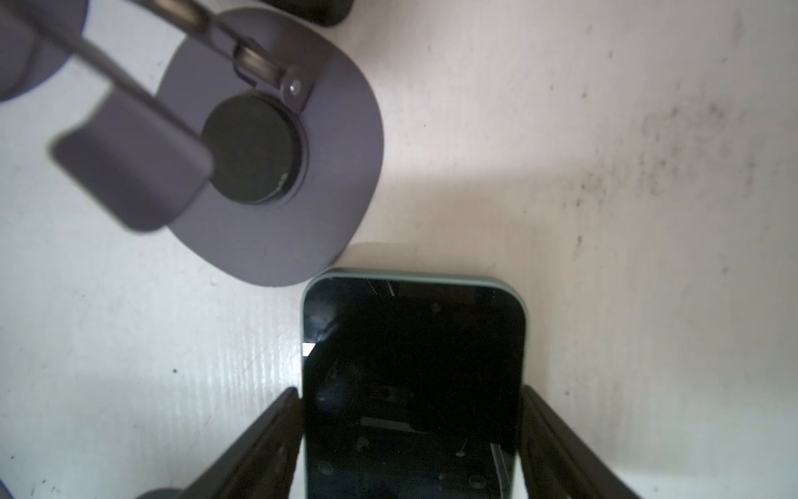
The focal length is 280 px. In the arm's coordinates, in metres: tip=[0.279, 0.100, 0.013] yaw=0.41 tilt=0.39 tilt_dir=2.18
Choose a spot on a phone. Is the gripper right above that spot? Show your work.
Phone: at (413, 389)
Going straight down, the gripper lands at: (407, 402)
Error right in the image ≈ 0.002 m
Error up in the image ≈ 0.005 m
Image right, in the arm's axes = (cos(yaw), sin(yaw)) = (cos(0.41), sin(0.41)) = (0.917, 0.399)
Image up, in the arm's axes = (-sin(yaw), cos(yaw)) = (-0.399, 0.917)
Move = error right × image right + error up × image up = 0.002 × (0.917, 0.399) + 0.005 × (-0.399, 0.917) = (0.000, 0.005) m
New position = tip + move = (0.279, 0.100) + (0.000, 0.005) = (0.279, 0.105) m
Distance to move = √(0.000² + 0.005²) = 0.005 m
Lined up (within 0.02 m)? 0.005 < 0.02, so yes
